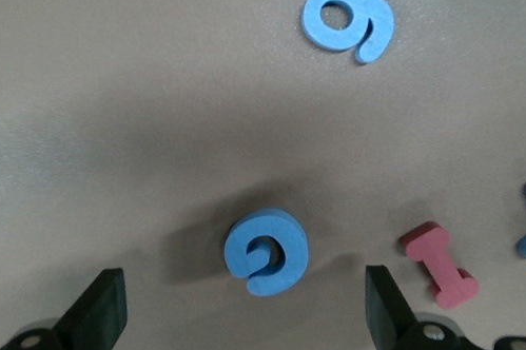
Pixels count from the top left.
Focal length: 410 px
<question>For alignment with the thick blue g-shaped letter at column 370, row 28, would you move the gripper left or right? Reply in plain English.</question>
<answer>To bring the tool in line with the thick blue g-shaped letter at column 370, row 28, nudge it right.</answer>
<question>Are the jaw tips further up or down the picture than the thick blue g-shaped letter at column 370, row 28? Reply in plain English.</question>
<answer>The jaw tips are further down in the picture.</answer>
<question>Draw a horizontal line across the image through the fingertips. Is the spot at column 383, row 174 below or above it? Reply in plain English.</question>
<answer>The spot at column 383, row 174 appears above the fingertips in the image.</answer>
